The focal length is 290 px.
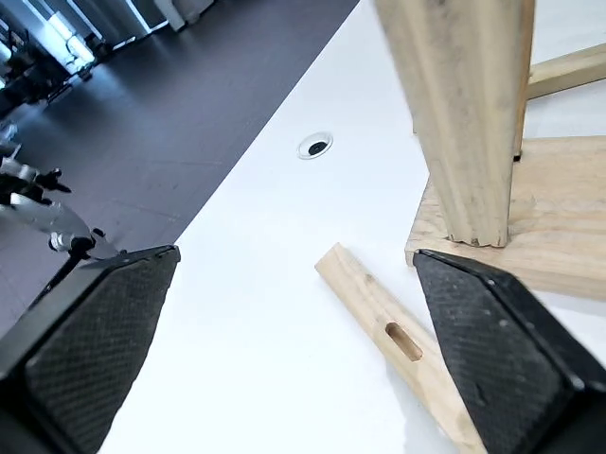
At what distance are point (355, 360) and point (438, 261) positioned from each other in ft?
0.61

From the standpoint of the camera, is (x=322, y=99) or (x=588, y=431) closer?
(x=588, y=431)

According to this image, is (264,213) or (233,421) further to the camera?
(264,213)

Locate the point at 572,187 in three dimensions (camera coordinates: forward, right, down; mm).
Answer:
(229, 216, -44)

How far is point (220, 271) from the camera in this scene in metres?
0.38

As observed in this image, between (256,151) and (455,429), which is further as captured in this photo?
(256,151)

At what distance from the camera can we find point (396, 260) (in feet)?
0.92

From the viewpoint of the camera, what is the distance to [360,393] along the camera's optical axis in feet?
0.75

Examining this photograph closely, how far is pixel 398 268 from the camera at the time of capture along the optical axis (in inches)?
10.84

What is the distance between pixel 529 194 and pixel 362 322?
0.580 feet

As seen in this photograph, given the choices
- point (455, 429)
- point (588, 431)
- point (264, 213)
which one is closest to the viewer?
point (588, 431)

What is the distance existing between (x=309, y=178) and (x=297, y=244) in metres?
0.12

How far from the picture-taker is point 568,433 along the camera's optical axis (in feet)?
0.15

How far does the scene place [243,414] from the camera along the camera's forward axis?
257 mm

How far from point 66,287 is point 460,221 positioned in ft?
0.77

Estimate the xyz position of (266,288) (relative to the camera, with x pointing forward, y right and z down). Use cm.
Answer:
(33.2, -4.3, 5.3)

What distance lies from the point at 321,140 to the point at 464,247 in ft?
0.99

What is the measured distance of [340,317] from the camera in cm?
27.3

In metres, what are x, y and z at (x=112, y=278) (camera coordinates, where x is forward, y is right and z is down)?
(0.065, -0.043, 0.008)

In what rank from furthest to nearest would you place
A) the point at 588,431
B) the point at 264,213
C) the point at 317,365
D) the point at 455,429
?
the point at 264,213, the point at 317,365, the point at 455,429, the point at 588,431

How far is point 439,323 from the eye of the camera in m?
0.09

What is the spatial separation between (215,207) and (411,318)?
0.36 m

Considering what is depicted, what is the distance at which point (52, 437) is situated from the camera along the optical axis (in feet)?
0.16
